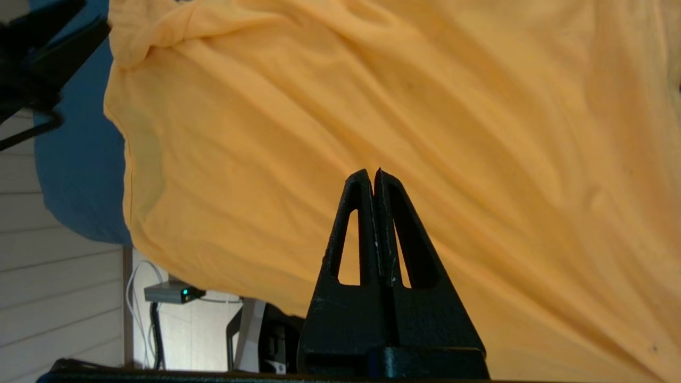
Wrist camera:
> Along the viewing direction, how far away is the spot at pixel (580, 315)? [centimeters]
About 23.3 cm.
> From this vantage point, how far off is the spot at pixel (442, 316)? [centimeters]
About 7.8 cm.
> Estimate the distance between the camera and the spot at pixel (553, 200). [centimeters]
About 22.7 cm.
